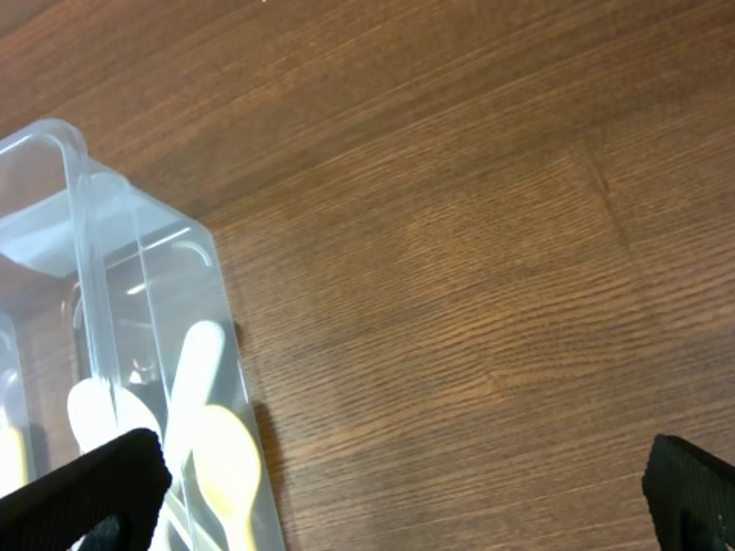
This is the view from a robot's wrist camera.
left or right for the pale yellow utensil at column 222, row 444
left
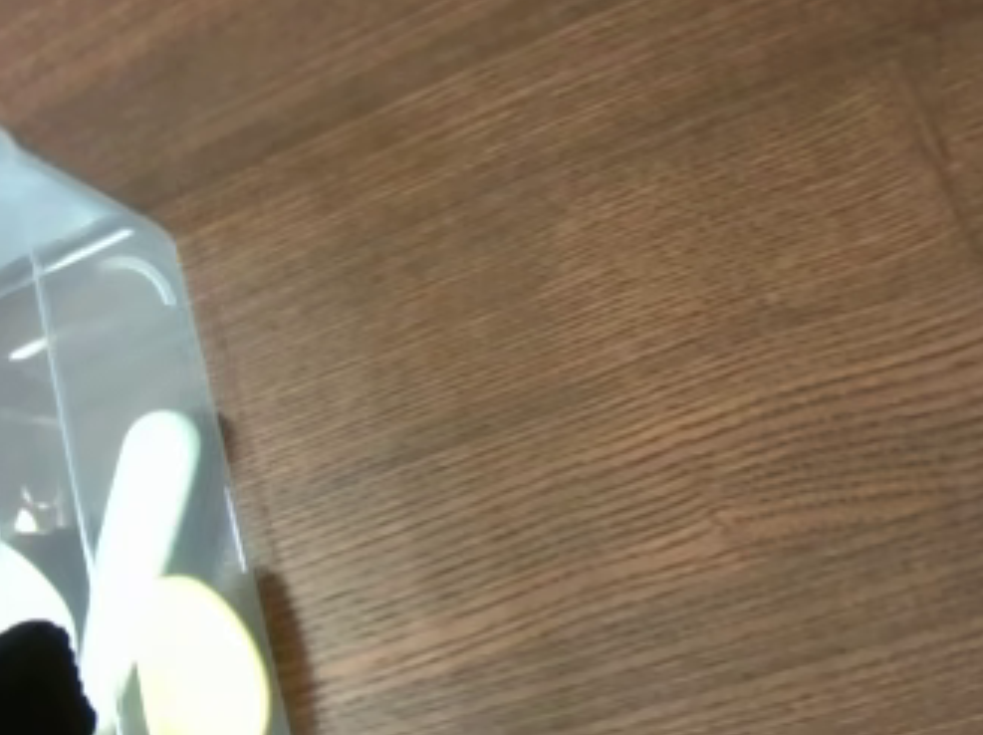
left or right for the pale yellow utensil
left
